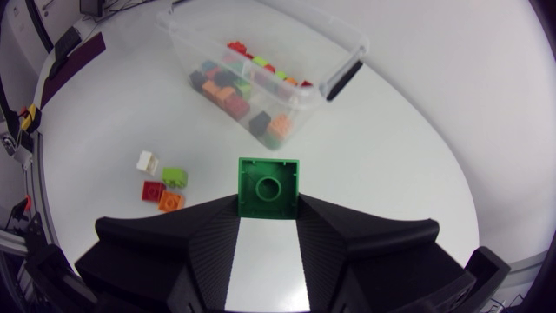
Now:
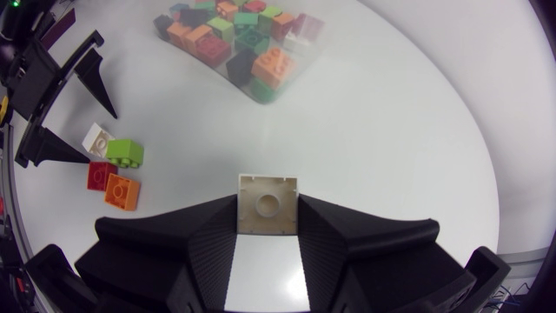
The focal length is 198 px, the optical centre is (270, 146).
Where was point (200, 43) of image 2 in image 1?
[228, 101]
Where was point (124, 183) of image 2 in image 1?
[175, 198]
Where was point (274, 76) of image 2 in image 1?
[281, 135]
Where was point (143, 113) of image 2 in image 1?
[186, 149]
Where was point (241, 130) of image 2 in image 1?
hidden
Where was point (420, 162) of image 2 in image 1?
[388, 188]
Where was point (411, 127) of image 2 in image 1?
[382, 162]
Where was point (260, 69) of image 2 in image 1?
[271, 129]
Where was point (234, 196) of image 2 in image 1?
on the gripper
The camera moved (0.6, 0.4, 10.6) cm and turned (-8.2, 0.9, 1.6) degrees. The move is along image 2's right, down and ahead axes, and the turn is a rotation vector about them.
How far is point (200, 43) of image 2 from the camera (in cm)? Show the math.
In image 1: (228, 101)
Lens distortion: too large to triangulate
Estimated depth ≈ 18.4 cm
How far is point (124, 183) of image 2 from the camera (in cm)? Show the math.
In image 1: (175, 198)
Lens distortion: too large to triangulate
Estimated depth ≈ 15.6 cm
